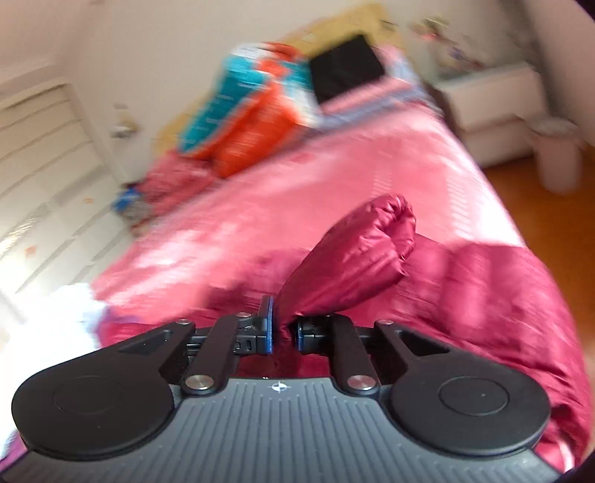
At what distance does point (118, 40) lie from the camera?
132.7 cm

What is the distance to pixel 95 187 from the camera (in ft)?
6.347

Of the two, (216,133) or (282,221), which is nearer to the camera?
(282,221)

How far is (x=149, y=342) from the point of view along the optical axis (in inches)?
2.91

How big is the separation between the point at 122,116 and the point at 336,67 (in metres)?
1.742

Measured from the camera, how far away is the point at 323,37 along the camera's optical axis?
3.346 ft

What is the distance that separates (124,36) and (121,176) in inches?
47.73

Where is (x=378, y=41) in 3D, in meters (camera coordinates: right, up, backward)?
(0.375, 0.844, -0.903)

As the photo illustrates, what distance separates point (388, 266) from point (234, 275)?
1.003 feet

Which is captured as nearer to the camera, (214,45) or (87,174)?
(214,45)

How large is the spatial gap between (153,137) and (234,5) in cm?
110.3

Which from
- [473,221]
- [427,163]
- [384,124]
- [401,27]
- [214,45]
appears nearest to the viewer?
[473,221]

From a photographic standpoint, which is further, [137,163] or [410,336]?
[137,163]

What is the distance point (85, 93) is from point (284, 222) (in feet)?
8.163

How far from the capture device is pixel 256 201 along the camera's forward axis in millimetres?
644

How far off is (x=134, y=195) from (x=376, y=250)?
2.249m

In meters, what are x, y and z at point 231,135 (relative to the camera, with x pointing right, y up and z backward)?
(-0.230, 0.410, -1.010)

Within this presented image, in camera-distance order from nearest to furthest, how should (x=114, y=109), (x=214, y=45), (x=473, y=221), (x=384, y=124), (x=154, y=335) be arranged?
(x=154, y=335)
(x=473, y=221)
(x=384, y=124)
(x=214, y=45)
(x=114, y=109)

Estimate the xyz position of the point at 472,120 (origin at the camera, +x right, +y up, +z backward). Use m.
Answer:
(0.682, 0.446, -0.794)

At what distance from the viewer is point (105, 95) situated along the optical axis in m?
1.634

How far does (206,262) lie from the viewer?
46.8cm

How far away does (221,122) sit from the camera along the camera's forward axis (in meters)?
0.961

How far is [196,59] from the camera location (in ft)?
4.377
